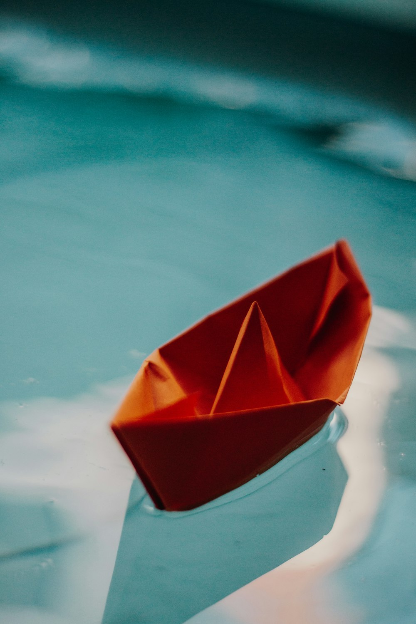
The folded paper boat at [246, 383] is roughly 0.066 m across.
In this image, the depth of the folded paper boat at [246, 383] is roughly 0.366 m.
